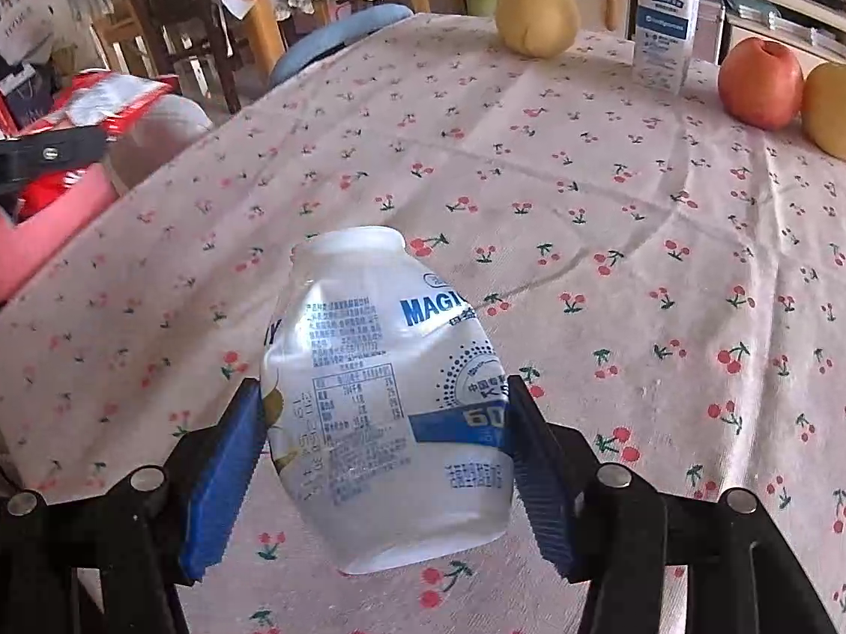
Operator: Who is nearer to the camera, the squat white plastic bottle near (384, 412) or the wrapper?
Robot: the squat white plastic bottle
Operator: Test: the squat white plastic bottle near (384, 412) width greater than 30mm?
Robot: yep
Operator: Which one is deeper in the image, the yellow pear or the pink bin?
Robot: the yellow pear
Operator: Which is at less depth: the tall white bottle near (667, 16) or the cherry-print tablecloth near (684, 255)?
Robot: the cherry-print tablecloth
